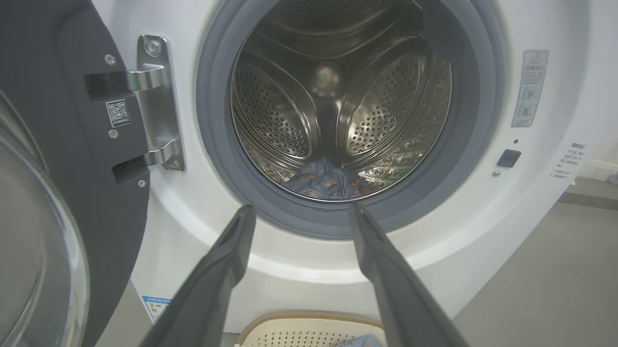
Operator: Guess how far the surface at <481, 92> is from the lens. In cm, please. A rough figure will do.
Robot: 23 cm
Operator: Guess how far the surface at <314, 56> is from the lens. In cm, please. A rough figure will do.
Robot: 47 cm
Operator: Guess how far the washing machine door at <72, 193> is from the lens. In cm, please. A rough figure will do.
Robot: 16 cm
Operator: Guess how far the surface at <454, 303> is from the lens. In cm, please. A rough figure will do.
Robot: 40 cm
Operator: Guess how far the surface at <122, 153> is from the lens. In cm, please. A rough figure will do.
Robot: 19 cm
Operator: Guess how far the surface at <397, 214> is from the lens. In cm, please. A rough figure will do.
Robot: 32 cm
